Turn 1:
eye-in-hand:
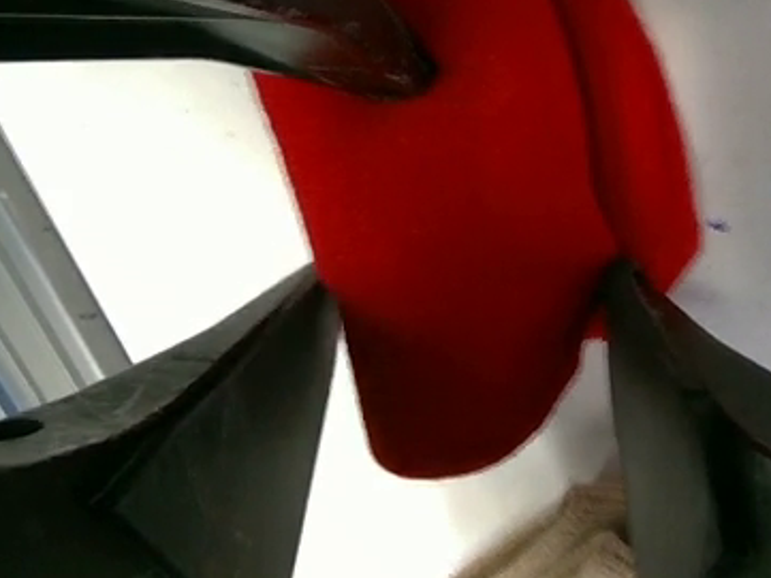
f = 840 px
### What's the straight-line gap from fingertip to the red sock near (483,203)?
It's 1.2 inches.

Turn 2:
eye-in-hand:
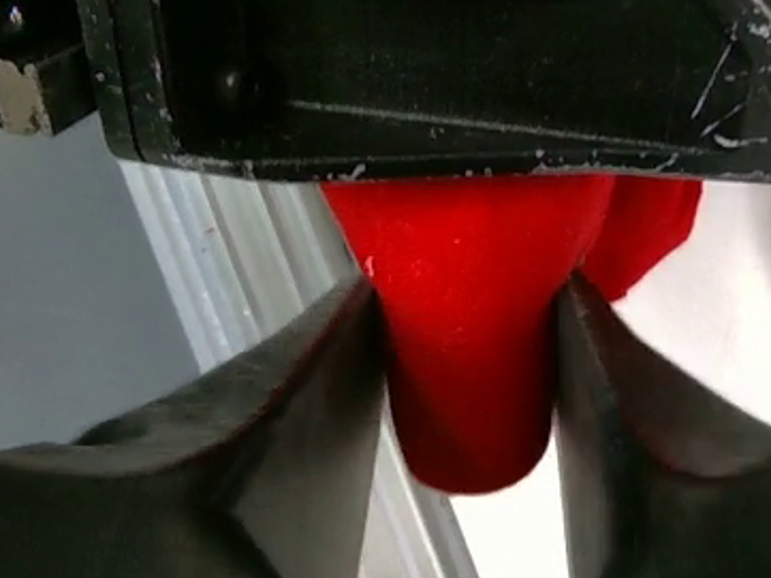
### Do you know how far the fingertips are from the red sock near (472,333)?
1.1 inches away.

